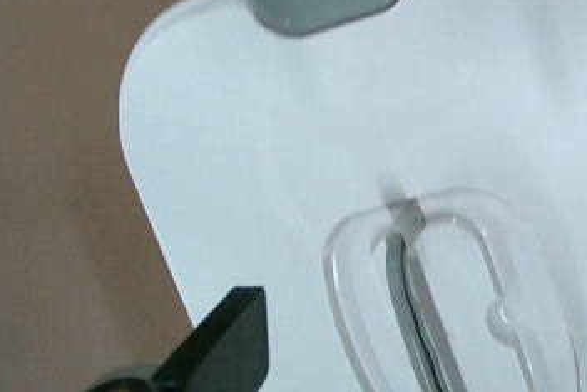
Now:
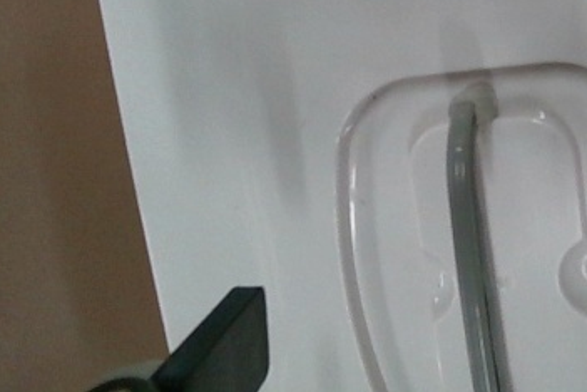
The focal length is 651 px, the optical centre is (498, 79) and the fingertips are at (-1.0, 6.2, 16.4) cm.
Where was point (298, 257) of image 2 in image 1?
[306, 333]
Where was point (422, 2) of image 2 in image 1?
[360, 160]
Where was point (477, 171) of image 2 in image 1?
[417, 263]
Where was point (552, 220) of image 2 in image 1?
[474, 288]
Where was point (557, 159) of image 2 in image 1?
[470, 249]
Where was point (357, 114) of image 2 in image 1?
[332, 236]
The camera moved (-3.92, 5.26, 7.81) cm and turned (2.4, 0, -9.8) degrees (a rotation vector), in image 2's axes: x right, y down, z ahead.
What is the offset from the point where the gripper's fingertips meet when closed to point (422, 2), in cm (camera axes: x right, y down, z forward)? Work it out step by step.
Same point in image 1: (360, 160)
Lens distortion: small
Without the rotation = (360, 160) rotated by (-2.4, 0, 9.8) degrees = (345, 163)
Parallax in y = 163 - 2 = 161 px
Pixels from centre = 163 - 79 = 84 px
Depth = (focal length · move down - pixels from centre · move ahead) / parallax = (651 · 5.26 - 84 · 7.81) / 161 = (3424.26 - 656.04) / 161 = 2768.22 / 161 = 17.2 cm
Right of the camera = (x - centre x) · depth / focal length = (422 - 498) · 17.2 / 651 = -2.0 cm
Down from the camera = (y - centre y) · depth / focal length = (2 - 79) · 17.2 / 651 = -2.0 cm
Offset = (right, down, depth) - fingertips = (-2.0, -2.0, 17.2) - (-1.0, 6.2, 16.4) = (-1.0, -8.2, 0.8) cm
Would the fingertips close on that exact spot? no
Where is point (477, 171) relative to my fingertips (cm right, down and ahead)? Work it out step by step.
Same point in image 1: (417, 263)
Lens distortion: small
Without the rotation = (417, 263) rotated by (-2.4, 0, 9.8) degrees = (383, 276)
Parallax in y = 276 - 171 = 105 px
Pixels from centre = 276 - 79 = 197 px
Depth = (focal length · move down - pixels from centre · move ahead) / parallax = (651 · 5.26 - 197 · 7.81) / 105 = (3424.26 - 1538.57) / 105 = 1885.69 / 105 = 18.0 cm
Right of the camera = (x - centre x) · depth / focal length = (477 - 498) · 18.0 / 651 = -0.6 cm
Down from the camera = (y - centre y) · depth / focal length = (171 - 79) · 18.0 / 651 = 2.5 cm
Offset = (right, down, depth) - fingertips = (-0.6, 2.5, 18.0) - (-1.0, 6.2, 16.4) = (0.4, -3.7, 1.6) cm
Would the fingertips close on that exact spot? no
